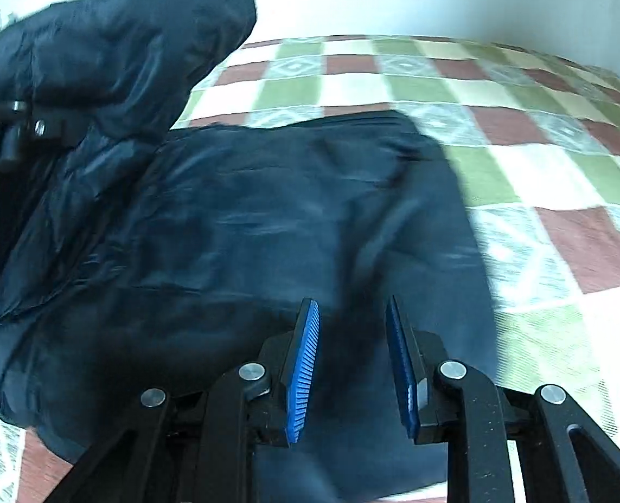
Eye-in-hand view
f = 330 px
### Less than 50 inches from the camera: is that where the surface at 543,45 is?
yes

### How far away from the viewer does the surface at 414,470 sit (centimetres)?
11.3 centimetres

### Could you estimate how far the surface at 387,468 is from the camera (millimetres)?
114 millimetres

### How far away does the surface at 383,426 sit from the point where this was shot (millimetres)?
122 millimetres

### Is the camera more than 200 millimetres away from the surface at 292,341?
no

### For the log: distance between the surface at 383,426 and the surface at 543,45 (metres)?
0.935 metres

